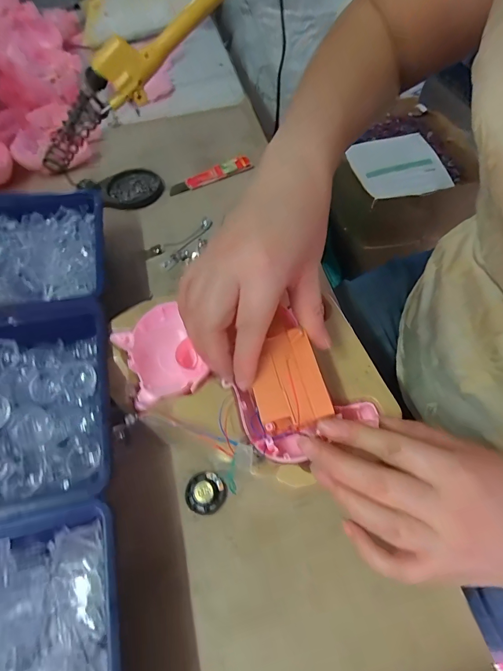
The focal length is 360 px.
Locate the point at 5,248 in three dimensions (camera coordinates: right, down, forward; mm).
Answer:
(-218, -77, 314)

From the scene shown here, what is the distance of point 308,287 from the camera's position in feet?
0.73

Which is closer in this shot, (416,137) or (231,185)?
(231,185)

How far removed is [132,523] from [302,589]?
0.402 feet

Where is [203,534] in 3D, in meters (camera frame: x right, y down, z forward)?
(-0.032, 0.133, 0.237)

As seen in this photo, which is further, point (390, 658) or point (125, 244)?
point (125, 244)

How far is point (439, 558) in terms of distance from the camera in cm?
18.5

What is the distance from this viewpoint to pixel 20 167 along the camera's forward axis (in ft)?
1.39

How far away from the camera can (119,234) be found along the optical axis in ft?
1.29

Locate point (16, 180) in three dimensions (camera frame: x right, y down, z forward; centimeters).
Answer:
(-28.5, -18.8, 43.0)

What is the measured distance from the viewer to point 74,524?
197mm

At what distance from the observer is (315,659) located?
20.2 cm

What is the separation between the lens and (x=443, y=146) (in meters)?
0.85

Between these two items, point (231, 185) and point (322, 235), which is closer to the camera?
point (322, 235)

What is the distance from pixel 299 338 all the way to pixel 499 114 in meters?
0.17

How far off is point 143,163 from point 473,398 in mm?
464

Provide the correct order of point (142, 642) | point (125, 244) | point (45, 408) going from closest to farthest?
1. point (142, 642)
2. point (45, 408)
3. point (125, 244)

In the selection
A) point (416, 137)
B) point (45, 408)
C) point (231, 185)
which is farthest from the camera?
point (416, 137)

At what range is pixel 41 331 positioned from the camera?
270 millimetres

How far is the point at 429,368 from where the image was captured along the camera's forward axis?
0.965 ft

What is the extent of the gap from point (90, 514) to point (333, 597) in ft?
0.50

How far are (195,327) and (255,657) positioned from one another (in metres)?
0.19

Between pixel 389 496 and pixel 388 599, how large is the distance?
7.7 cm
